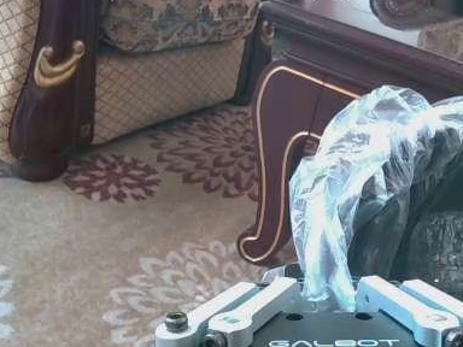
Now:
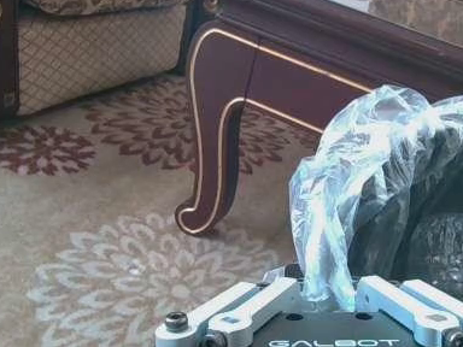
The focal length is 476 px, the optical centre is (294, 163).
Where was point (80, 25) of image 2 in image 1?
[149, 61]
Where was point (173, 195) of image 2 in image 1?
[233, 223]
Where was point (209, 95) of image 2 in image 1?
[274, 129]
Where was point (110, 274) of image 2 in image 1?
[177, 299]
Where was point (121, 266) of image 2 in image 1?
[187, 292]
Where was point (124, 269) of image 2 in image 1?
[190, 295]
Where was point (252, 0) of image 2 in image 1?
[320, 40]
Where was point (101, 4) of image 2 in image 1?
[170, 41]
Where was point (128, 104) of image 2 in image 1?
[189, 133]
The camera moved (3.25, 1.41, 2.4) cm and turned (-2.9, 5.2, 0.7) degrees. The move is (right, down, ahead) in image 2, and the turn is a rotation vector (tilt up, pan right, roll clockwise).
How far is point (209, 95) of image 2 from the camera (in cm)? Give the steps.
In image 1: (274, 129)
Lens distortion: small
Without the rotation = (274, 129) rotated by (2.9, -5.2, -0.7) degrees = (230, 105)
Parallax in x = 230 − 209 = 21 px
Pixels from centre = 230 − 294 = -64 px
Depth = (focal length × move right − pixels from centre × move ahead) ÷ parallax = (476 × 3.25 − (-64) × 2.4) ÷ 21 = (1547 − (-153.6)) ÷ 21 = 1700.6 ÷ 21 = 81.0 cm
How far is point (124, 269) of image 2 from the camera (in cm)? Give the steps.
In image 1: (190, 295)
Lens distortion: small
Without the rotation = (190, 295) rotated by (2.9, -5.2, -0.7) degrees = (147, 274)
Parallax in x = 147 − 124 = 23 px
Pixels from centre = 147 − 294 = -147 px
Depth = (focal length × move right − pixels from centre × move ahead) ÷ parallax = (476 × 3.25 − (-147) × 2.4) ÷ 23 = (1547 − (-352.8)) ÷ 23 = 1899.8 ÷ 23 = 82.6 cm
